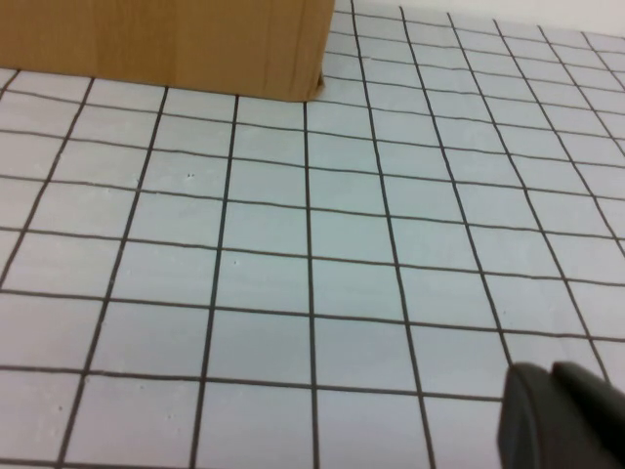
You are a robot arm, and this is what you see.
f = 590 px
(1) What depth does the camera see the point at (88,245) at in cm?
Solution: 29.4 centimetres
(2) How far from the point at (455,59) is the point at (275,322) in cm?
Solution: 33.0 centimetres
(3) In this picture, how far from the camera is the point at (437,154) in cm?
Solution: 40.1 centimetres
